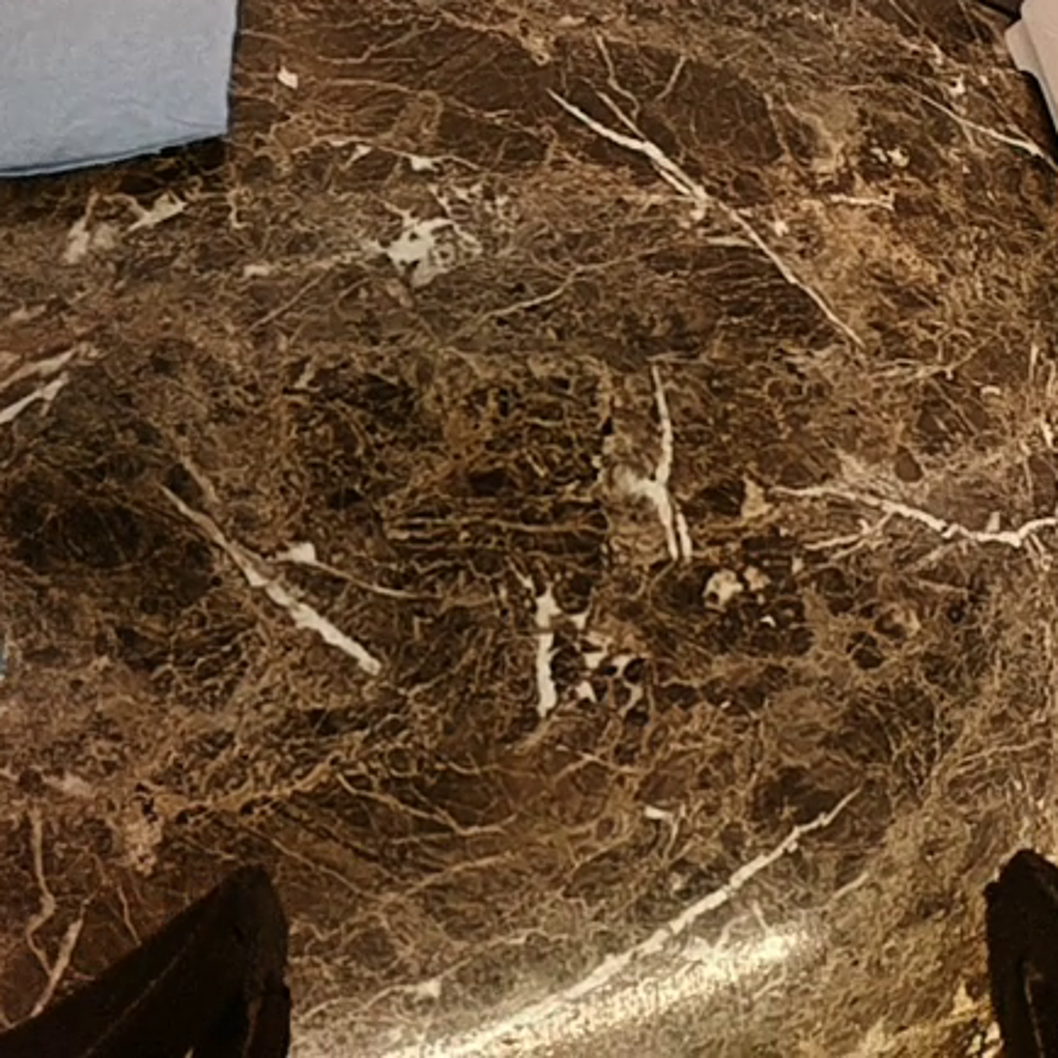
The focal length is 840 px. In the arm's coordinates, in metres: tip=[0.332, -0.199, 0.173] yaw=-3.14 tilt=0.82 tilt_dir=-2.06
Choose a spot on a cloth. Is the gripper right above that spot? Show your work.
Cloth: at (47, 28)
Spot straight below the gripper: (398, 796)
Error right in the picture: about -0.146 m
Error up in the picture: about 0.221 m
Picture right, in the arm's axes = (cos(yaw), sin(yaw)) = (cos(-3.14), sin(-3.14)) = (-1.000, -0.002)
Picture up, in the arm's axes = (-sin(yaw), cos(yaw)) = (0.002, -1.000)
Move = error right * picture right + error up * picture up = -0.146 * (-1.000, -0.002) + 0.221 * (0.002, -1.000) = (0.146, -0.221) m
New position = tip + move = (0.332, -0.199) + (0.146, -0.221) = (0.478, -0.420) m
Length of the move = sqrt(0.146^2 + (-0.221)^2) = 0.265 m
Lined up (within 0.02 m)? 0.265 >= 0.02, so no
